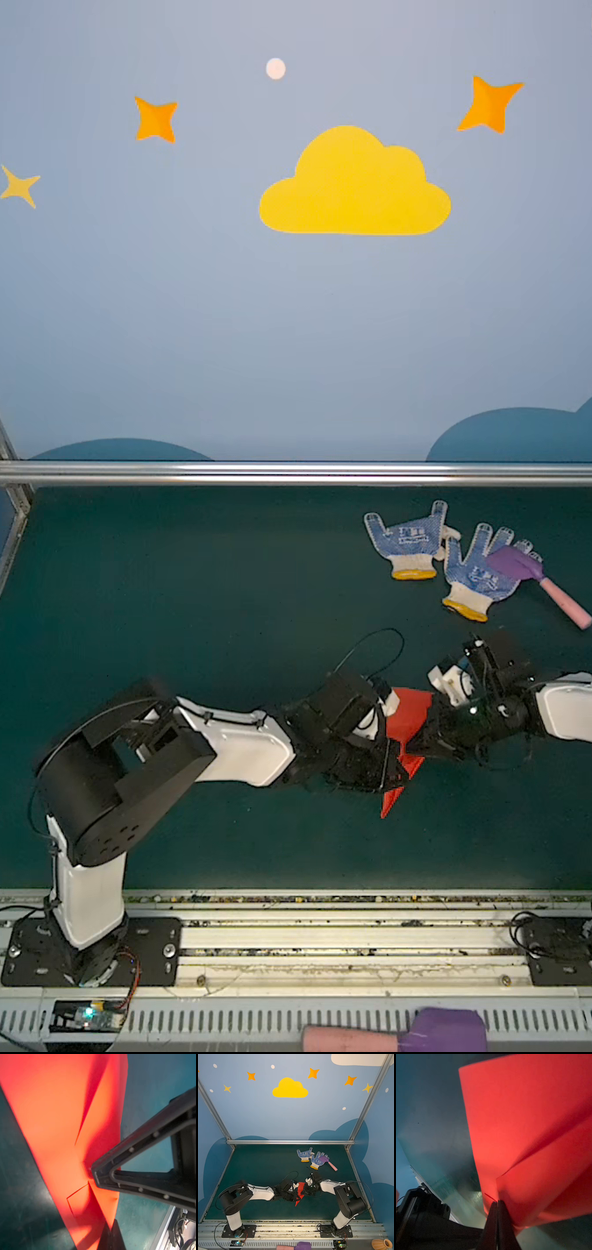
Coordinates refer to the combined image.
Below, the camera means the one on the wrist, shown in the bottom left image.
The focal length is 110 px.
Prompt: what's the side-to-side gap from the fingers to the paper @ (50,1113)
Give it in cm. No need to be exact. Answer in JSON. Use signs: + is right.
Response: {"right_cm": -3}

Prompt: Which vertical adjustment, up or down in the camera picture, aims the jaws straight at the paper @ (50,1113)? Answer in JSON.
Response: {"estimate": "up"}

